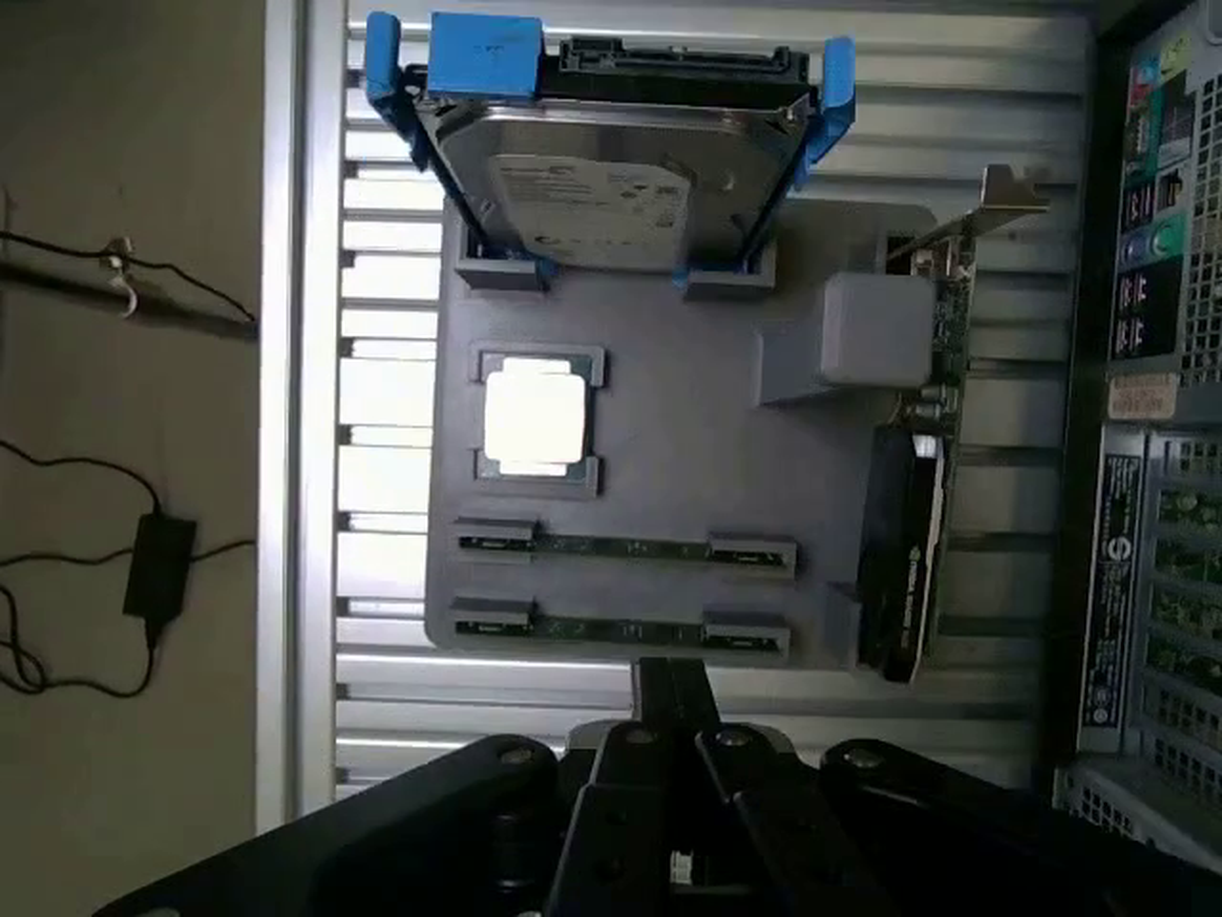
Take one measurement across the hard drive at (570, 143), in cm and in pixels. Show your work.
Real size ≈ 11.1 cm
Edges: (400, 132), (816, 160)
Size in pixels = √((816 − 400)² + (160 − 132)²) = 417 px
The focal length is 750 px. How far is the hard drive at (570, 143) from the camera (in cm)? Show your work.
Distance = focal length × real size ÷ size in pixels = 750 × 11.1 ÷ 417 = 20.0 cm
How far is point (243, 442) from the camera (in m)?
1.185
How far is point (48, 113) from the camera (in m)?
1.178
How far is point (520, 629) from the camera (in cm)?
31.6
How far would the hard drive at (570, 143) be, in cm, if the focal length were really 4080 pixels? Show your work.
Distance = focal length × real size ÷ size in pixels = 4080 × 11.1 ÷ 417 = 108.6 cm
